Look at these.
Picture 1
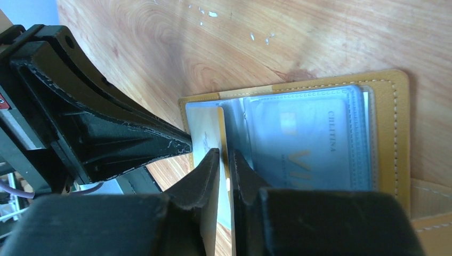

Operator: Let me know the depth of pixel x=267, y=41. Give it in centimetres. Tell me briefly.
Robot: Pixel x=267, y=41 has a depth from the camera of 12.3 cm.
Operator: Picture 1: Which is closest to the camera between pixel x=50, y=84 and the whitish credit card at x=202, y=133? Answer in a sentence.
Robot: Comparing pixel x=50, y=84 and the whitish credit card at x=202, y=133, the smaller distance from the camera belongs to pixel x=50, y=84.
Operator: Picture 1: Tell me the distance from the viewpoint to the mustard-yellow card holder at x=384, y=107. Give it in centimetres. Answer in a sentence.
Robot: The mustard-yellow card holder at x=384, y=107 has a depth from the camera of 8.8 cm.
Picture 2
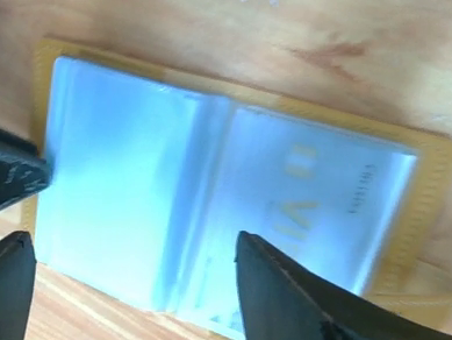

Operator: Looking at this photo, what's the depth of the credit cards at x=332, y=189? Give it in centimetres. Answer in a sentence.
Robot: The distance between the lens and the credit cards at x=332, y=189 is 17.8 cm.
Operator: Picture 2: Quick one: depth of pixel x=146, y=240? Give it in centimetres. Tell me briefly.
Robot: The z-distance from the camera to pixel x=146, y=240 is 20.2 cm.
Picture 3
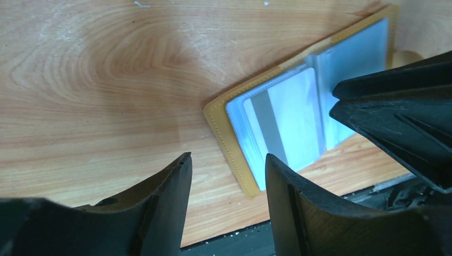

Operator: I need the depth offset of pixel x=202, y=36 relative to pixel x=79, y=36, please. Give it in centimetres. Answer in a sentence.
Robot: Taking pixel x=79, y=36 as the reference, pixel x=202, y=36 is farther away by 2.1 cm.
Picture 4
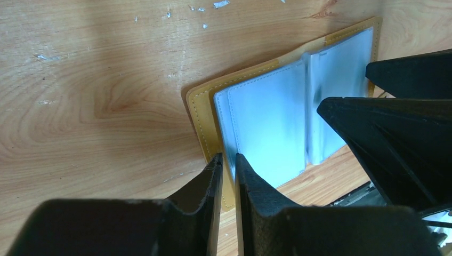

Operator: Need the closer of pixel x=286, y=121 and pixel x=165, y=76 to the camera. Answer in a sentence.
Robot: Pixel x=286, y=121 and pixel x=165, y=76 differ in depth, and the closer of them is pixel x=165, y=76.
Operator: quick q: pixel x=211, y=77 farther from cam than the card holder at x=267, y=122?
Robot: No
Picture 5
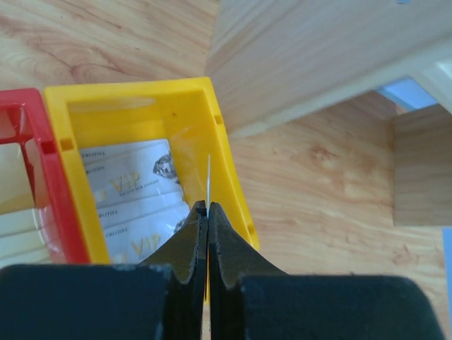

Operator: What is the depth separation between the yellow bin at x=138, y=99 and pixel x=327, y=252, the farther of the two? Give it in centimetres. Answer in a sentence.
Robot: Pixel x=327, y=252 is more remote from the camera than the yellow bin at x=138, y=99 by 19.4 cm.
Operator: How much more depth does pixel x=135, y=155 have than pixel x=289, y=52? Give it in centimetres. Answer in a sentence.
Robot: The distance from the camera to pixel x=135, y=155 exceeds that to pixel x=289, y=52 by 4.8 cm.
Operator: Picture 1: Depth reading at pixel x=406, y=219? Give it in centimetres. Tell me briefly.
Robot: Pixel x=406, y=219 lies at roughly 3.3 cm from the camera.
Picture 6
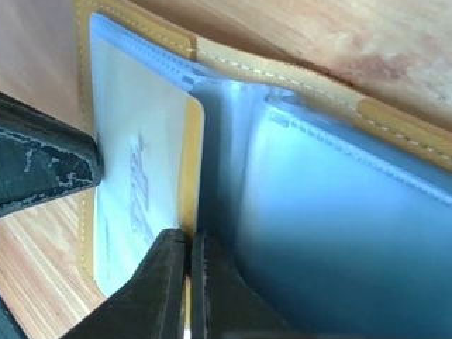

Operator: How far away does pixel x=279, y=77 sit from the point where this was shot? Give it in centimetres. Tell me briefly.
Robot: The camera is separated from pixel x=279, y=77 by 12.6 cm.
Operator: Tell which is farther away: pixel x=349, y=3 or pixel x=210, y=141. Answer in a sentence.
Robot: Measured from the camera, the farther of pixel x=349, y=3 and pixel x=210, y=141 is pixel x=210, y=141.
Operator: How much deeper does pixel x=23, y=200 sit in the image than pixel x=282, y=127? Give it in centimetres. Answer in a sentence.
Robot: Seen from the camera, pixel x=23, y=200 lies further off than pixel x=282, y=127 by about 4.9 cm.
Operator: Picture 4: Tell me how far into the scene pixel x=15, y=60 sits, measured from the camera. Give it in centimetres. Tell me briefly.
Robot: The depth of pixel x=15, y=60 is 8.7 cm.
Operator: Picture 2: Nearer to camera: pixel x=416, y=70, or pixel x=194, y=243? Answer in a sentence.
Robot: Between pixel x=416, y=70 and pixel x=194, y=243, the one more in the foreground is pixel x=416, y=70.
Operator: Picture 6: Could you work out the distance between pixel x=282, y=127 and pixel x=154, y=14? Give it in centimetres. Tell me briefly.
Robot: As the crow flies, pixel x=282, y=127 to pixel x=154, y=14 is 5.3 cm.
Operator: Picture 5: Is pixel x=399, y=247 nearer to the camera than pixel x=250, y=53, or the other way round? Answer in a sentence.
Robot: Between pixel x=250, y=53 and pixel x=399, y=247, the one more in the foreground is pixel x=250, y=53.
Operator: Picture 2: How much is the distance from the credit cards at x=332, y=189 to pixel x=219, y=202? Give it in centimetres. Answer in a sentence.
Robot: The 3D distance between the credit cards at x=332, y=189 and pixel x=219, y=202 comes to 4.0 cm.
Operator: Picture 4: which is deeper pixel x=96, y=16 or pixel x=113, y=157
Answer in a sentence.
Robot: Given pixel x=96, y=16 and pixel x=113, y=157, the farther one from the lens is pixel x=113, y=157.
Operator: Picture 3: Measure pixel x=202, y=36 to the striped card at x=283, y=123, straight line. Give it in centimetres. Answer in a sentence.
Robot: Pixel x=202, y=36 and the striped card at x=283, y=123 sit about 8.5 cm from each other.
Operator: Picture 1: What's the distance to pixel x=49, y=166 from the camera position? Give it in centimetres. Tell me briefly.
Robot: In camera coordinates, pixel x=49, y=166 has a depth of 14.1 cm.
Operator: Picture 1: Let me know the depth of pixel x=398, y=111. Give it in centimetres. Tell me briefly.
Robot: Pixel x=398, y=111 appears at a camera distance of 8.6 cm.
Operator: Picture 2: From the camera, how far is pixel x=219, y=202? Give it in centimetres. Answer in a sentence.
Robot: As far as I can tell, pixel x=219, y=202 is 19.0 cm from the camera.
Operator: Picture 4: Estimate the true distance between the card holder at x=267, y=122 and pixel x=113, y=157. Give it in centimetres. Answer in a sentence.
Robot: The Euclidean distance from the card holder at x=267, y=122 to pixel x=113, y=157 measures 9.4 cm.
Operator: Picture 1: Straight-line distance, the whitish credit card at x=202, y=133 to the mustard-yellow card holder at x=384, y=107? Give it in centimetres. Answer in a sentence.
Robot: distance from the whitish credit card at x=202, y=133 to the mustard-yellow card holder at x=384, y=107 is roughly 11.6 cm
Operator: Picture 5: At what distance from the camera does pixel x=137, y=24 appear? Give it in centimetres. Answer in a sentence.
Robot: Relative to the camera, pixel x=137, y=24 sits at a depth of 29.7 cm.
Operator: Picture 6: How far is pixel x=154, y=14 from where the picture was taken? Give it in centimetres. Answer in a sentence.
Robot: Seen from the camera, pixel x=154, y=14 lies at a depth of 15.3 cm.
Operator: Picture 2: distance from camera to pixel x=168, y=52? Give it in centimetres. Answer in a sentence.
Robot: As far as I can tell, pixel x=168, y=52 is 18.8 cm from the camera.
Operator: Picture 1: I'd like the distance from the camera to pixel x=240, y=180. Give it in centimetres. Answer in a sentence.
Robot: As far as I can tell, pixel x=240, y=180 is 9.0 cm from the camera.
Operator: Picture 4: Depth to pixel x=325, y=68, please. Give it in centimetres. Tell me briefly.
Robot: Looking through the camera, pixel x=325, y=68 is about 15.6 cm away.
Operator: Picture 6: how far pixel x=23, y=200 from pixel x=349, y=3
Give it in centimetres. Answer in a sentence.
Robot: The vector from pixel x=23, y=200 to pixel x=349, y=3 has a length of 10.8 cm.
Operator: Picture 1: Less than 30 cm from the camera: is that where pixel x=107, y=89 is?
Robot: Yes
